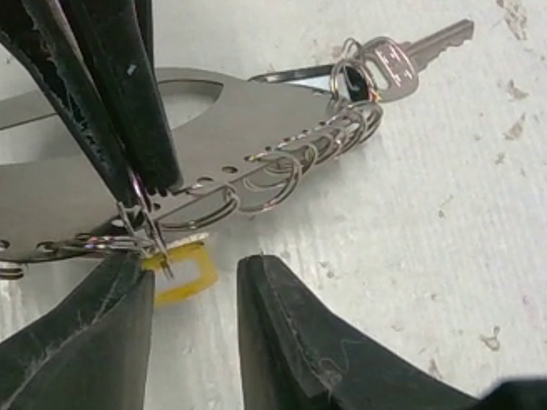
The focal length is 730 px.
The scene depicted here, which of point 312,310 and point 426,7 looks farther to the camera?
point 426,7

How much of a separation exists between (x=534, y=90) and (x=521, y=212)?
0.05 meters

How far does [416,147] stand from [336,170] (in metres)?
0.03

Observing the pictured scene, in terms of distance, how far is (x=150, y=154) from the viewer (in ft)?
0.47

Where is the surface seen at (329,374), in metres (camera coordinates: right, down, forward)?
(0.006, 0.019, 0.085)

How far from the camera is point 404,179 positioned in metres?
0.26

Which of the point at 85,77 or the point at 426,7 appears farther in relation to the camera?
the point at 426,7

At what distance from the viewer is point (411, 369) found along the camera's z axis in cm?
8.9

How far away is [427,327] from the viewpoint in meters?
0.24

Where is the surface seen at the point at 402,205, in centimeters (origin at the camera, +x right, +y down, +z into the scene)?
(4.4, 0.0, 25.7)

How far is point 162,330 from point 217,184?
2.39 inches

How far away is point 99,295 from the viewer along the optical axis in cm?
11.4

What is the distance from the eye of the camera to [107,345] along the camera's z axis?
97mm

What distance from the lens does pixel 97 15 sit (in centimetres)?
12.5

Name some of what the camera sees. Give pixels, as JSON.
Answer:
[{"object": "yellow tag", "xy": [187, 277]}]

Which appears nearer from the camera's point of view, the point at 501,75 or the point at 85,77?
the point at 85,77

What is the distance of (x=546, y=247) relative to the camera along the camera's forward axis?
0.849 feet

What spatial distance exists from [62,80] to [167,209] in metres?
0.06
